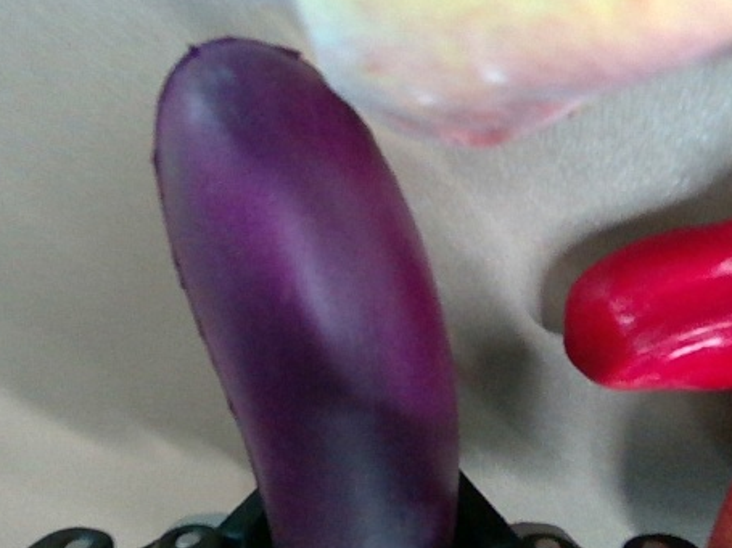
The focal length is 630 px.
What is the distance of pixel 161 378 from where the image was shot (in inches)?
6.26

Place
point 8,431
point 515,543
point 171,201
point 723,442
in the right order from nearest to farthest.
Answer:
1. point 171,201
2. point 515,543
3. point 723,442
4. point 8,431

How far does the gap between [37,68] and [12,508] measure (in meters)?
0.126

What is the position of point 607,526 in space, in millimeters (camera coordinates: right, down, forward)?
(62, 65, 155)

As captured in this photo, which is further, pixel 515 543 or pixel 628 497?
pixel 628 497

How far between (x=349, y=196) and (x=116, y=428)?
11.6cm

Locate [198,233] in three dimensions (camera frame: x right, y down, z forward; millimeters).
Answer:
(-23, -5, 87)

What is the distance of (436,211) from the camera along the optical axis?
0.132 metres

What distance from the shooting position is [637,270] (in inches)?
4.32

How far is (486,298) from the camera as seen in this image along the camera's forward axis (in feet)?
0.450

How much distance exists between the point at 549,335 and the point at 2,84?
5.13 inches

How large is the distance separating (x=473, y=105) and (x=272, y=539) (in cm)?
8.7

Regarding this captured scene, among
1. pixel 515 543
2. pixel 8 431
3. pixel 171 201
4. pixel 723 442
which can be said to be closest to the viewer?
pixel 171 201

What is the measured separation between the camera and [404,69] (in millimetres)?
101

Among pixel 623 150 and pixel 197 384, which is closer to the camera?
pixel 623 150

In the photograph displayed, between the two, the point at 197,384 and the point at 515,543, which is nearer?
the point at 515,543

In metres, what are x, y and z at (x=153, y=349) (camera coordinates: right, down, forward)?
(-0.052, 0.019, 0.156)

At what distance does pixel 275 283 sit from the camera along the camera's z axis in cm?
8.5

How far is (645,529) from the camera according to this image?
0.505ft

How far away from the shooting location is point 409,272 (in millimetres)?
93

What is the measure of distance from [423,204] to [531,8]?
0.049 m

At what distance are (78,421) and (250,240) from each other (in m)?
0.113

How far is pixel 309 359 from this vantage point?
0.089 metres
